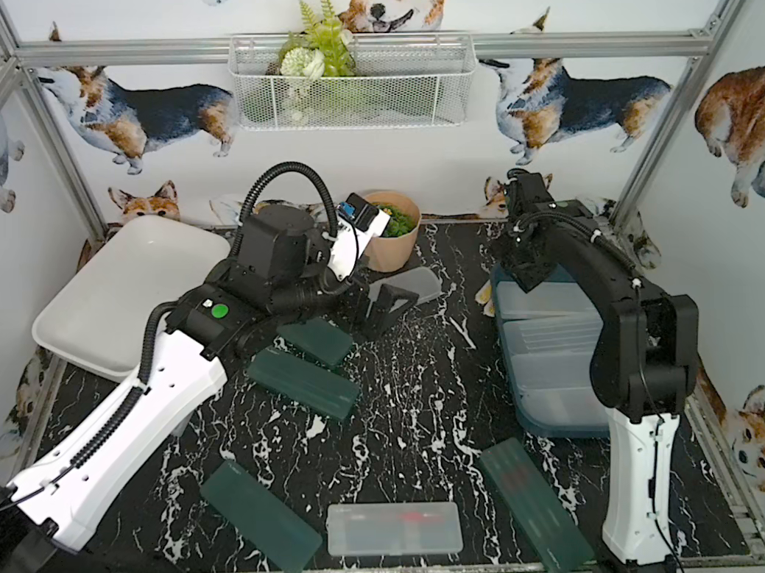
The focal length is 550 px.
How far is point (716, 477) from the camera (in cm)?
89.0
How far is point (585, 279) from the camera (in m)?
0.673
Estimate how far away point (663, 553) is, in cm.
65.5
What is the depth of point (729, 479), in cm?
90.9
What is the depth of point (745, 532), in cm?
84.4
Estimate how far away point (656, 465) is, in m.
0.626
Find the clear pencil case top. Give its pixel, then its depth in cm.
(422, 282), 113.6 cm
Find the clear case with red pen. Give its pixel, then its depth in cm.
(419, 528), 82.4 cm
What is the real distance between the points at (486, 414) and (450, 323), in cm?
19.4
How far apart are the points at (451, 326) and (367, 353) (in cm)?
17.7
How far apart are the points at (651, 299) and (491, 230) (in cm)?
63.8
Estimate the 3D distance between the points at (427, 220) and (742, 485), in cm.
76.2
